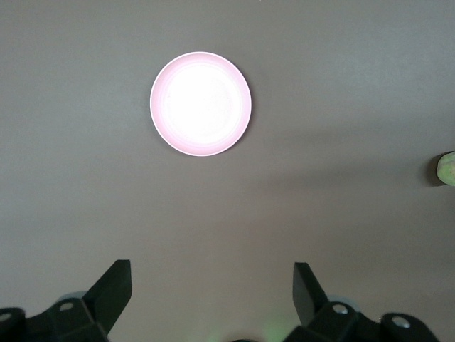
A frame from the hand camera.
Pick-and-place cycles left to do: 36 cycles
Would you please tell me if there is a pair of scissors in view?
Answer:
No, there isn't.
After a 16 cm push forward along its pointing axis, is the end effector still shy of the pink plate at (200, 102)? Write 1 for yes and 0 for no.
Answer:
1
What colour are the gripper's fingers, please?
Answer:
Black
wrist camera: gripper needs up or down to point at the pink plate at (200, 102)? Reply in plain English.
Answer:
Should be up.
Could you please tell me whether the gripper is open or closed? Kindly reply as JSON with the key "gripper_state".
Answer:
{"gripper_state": "open"}
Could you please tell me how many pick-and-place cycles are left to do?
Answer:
36 cycles
